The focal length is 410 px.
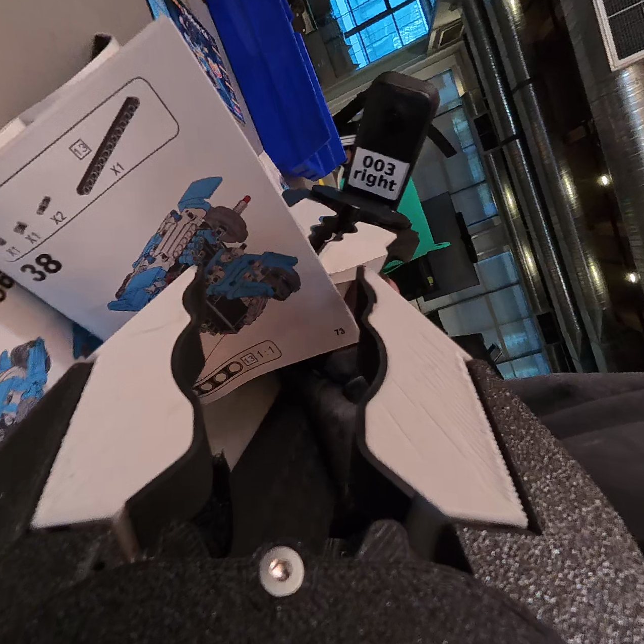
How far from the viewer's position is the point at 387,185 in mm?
297

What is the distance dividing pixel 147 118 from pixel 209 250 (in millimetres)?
48

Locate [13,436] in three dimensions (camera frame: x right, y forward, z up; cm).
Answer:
(-5.6, 6.9, -2.1)

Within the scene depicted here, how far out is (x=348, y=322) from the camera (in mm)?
158

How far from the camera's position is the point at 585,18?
10.225 ft

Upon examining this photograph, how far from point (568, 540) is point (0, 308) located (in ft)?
0.578

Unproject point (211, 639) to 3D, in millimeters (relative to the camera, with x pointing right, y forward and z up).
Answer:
(-13, 46, -35)

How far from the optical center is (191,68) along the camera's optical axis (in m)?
0.104

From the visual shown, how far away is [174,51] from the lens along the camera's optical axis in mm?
100

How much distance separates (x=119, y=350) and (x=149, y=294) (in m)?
0.056

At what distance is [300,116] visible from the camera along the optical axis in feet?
1.900

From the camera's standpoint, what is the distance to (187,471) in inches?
2.68

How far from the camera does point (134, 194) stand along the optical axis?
114 millimetres

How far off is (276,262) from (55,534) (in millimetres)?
103

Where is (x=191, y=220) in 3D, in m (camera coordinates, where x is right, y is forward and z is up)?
(-0.042, 0.124, 0.032)

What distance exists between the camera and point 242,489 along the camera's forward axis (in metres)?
0.235

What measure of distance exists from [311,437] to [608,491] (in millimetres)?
214
